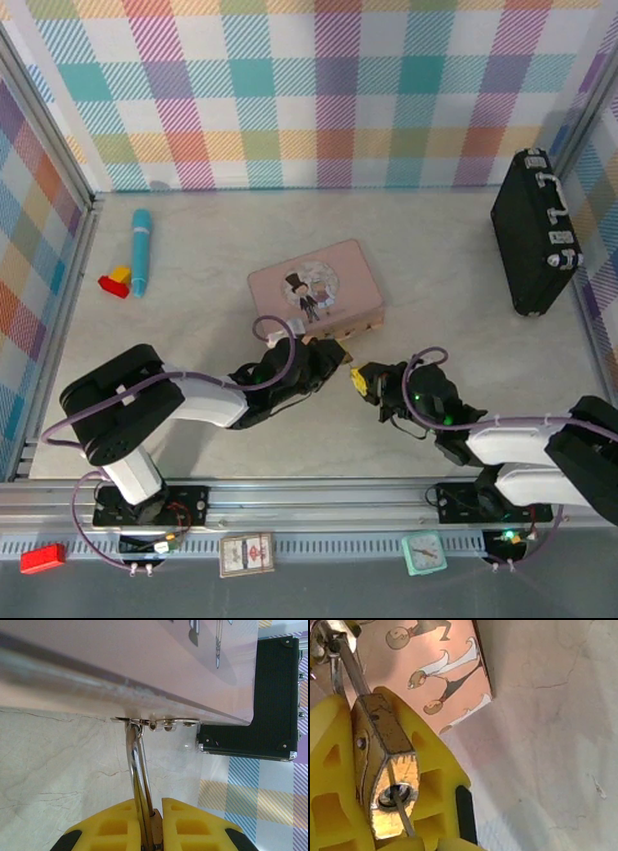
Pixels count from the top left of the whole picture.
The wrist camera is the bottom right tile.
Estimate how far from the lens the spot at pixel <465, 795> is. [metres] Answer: 0.133
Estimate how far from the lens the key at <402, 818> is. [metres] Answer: 0.111
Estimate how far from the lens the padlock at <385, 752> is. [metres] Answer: 0.101
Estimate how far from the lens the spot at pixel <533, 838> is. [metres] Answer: 0.360
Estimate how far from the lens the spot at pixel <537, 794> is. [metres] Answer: 0.283
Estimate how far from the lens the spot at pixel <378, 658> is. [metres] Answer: 0.177
